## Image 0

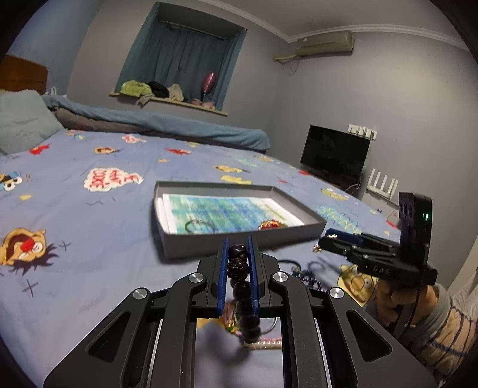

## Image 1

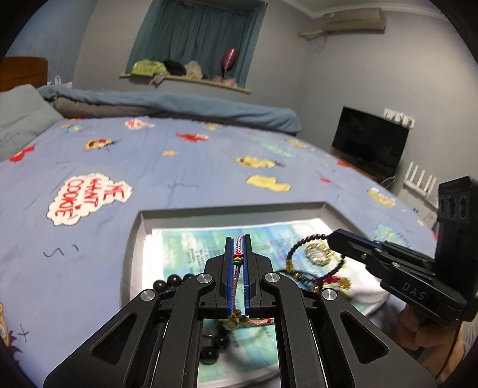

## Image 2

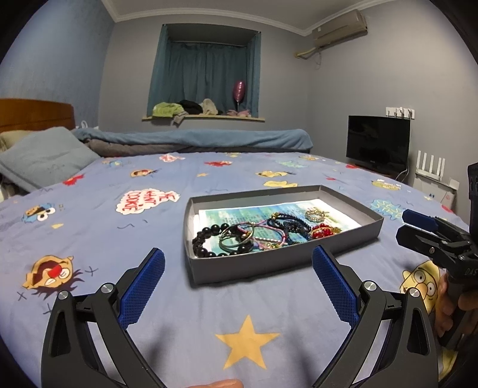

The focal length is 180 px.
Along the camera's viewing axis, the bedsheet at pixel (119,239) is 0.8 feet out.
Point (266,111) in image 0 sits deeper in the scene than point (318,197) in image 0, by 6.6 feet.
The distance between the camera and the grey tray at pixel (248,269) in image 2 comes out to 0.6 feet.
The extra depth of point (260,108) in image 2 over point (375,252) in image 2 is 6.9 feet.
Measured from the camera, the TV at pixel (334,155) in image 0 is 5.1 feet away.
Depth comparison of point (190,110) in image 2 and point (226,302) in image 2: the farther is point (190,110) in image 2.
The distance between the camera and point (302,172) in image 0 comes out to 3.4 feet.
